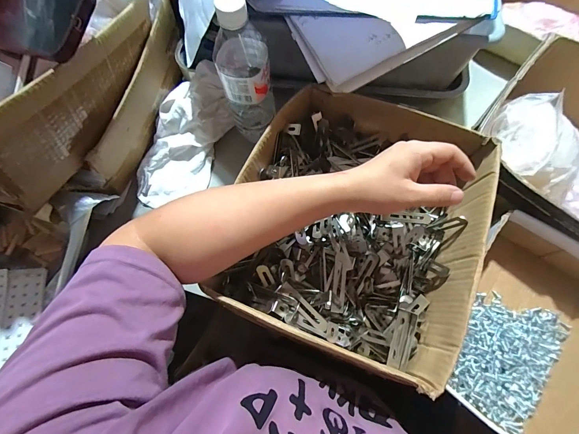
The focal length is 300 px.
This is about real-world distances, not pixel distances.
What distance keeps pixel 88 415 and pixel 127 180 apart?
1.241ft

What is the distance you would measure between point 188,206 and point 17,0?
0.35 meters

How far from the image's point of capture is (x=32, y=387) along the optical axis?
172 millimetres

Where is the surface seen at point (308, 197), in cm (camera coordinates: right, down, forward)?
(1.8, -1.9, 29.0)

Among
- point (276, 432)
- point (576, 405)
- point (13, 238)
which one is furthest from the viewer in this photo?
point (13, 238)

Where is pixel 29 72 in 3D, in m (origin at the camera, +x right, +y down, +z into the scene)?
(-0.295, -0.164, 0.337)

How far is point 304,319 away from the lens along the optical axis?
0.35 meters

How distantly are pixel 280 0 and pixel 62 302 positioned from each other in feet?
1.29

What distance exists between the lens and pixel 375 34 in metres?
0.36

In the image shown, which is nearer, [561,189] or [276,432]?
[276,432]

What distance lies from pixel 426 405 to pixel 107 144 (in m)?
0.92

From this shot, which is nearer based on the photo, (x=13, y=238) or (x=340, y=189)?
(x=340, y=189)

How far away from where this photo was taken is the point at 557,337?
390mm

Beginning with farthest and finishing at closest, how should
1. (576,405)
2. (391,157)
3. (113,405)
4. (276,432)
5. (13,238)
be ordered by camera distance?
(13,238)
(576,405)
(391,157)
(276,432)
(113,405)

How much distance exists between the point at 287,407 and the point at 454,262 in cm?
24.8

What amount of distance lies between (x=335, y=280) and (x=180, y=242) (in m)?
0.19

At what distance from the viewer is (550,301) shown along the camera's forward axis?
409mm

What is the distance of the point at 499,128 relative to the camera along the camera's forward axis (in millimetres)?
434

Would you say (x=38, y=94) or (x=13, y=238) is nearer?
(x=38, y=94)

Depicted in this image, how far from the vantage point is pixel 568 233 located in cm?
36.5

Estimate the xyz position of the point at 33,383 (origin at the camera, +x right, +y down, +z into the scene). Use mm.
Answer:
(-150, 98, 174)

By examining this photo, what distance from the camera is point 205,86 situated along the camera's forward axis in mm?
478

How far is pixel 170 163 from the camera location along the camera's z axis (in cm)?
49.6
